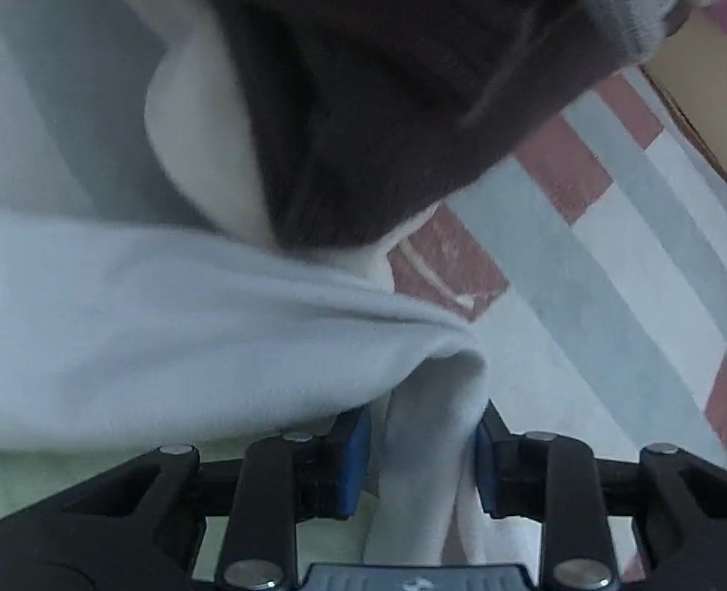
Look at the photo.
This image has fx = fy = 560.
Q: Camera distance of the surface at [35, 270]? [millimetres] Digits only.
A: 135
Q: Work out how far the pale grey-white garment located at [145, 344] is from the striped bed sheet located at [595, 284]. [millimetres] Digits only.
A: 222
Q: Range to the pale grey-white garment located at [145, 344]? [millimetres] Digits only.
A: 133
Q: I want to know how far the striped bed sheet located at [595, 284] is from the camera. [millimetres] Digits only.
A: 272
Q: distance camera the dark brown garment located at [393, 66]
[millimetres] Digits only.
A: 119
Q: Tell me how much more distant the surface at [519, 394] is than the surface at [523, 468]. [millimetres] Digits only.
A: 123
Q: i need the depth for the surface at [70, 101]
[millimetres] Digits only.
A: 178
